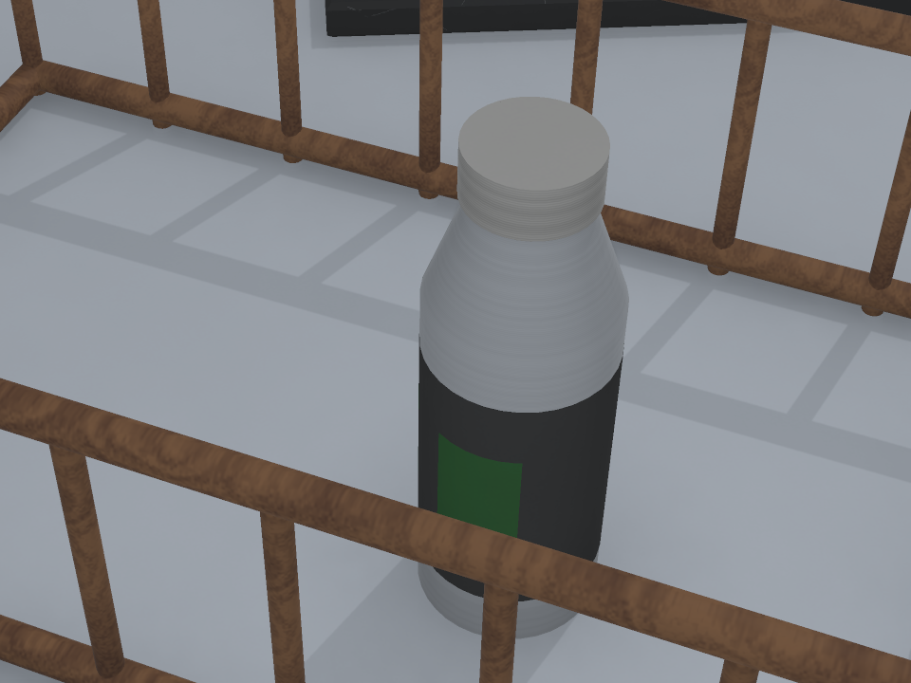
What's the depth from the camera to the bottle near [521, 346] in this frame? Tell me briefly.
About 35.6 cm from the camera.
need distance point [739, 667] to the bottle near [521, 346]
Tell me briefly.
About 8.1 cm.
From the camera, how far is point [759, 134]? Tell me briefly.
About 56.8 cm from the camera.
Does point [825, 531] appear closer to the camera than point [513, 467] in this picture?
No
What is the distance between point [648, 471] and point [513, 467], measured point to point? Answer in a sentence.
It's about 9.2 cm.
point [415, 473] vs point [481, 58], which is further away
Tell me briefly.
Farther: point [481, 58]
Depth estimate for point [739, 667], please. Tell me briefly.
31.2 cm, roughly.
